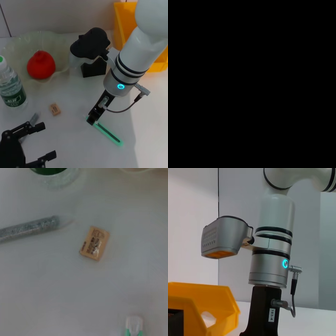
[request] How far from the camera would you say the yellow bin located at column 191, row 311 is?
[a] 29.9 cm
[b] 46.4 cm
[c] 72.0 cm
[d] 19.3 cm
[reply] [b]
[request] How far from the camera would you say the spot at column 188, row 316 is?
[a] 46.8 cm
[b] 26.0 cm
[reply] [a]
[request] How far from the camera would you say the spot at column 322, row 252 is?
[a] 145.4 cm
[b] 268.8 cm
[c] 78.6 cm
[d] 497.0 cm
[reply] [b]
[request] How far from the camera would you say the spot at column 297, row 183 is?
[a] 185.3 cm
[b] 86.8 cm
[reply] [b]
